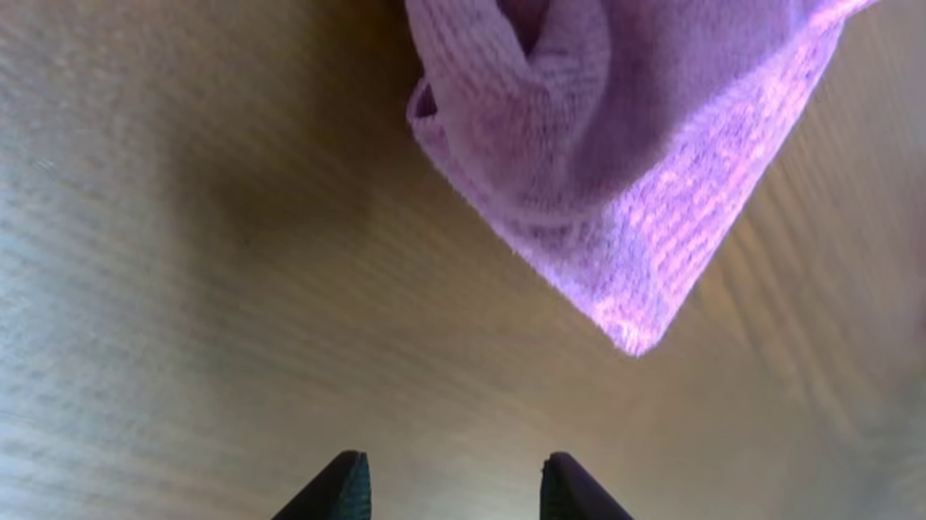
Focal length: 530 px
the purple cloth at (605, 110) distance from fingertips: 8 centimeters.
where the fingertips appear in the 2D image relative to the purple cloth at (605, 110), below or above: Below.
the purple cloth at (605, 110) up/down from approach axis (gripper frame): Up by 6 centimeters.
